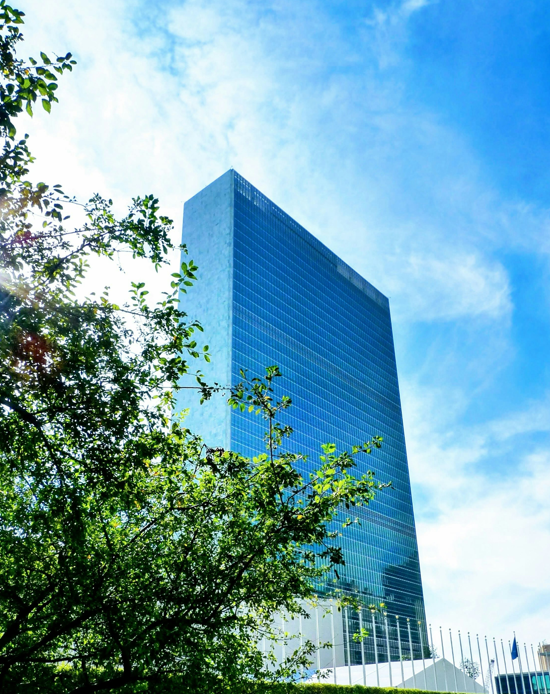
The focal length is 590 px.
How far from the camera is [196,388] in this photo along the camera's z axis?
1125 cm

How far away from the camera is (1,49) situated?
893 cm

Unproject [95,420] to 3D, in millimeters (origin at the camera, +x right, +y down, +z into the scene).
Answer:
(-3054, 1255, 10032)

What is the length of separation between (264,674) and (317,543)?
337 cm

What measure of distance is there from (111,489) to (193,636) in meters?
2.92

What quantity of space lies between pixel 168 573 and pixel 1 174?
7653 millimetres

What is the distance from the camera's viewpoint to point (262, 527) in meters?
10.4

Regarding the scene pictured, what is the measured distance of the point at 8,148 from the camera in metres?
9.81

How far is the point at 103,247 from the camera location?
34.8 feet

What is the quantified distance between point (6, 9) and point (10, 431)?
21.4 feet

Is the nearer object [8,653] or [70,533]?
[70,533]

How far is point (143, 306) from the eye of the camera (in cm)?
1085

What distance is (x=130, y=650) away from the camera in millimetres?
9803

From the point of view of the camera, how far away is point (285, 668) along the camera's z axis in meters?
12.1

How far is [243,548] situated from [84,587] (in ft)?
9.14

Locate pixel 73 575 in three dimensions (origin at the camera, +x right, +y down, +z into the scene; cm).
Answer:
(-351, 398, 1028)

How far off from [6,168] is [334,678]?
35.1 m

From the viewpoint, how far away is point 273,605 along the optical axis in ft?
37.3

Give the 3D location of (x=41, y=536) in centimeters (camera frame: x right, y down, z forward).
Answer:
(-423, 343, 1066)
